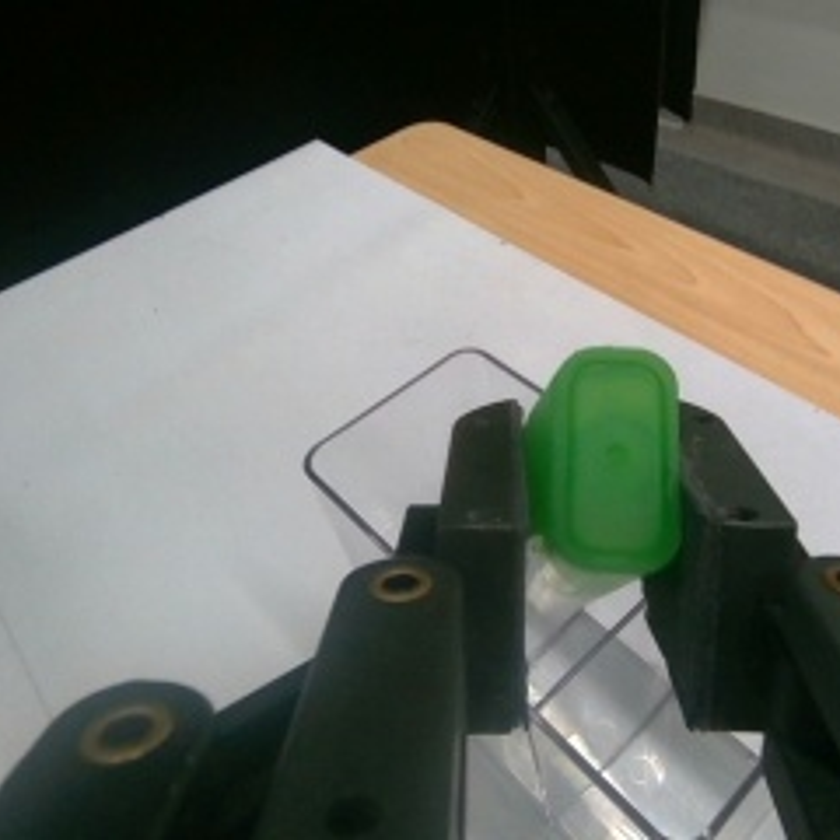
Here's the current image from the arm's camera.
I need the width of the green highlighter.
~0.7 inches
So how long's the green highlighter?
~1.1 inches
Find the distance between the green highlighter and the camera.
~3.6 inches
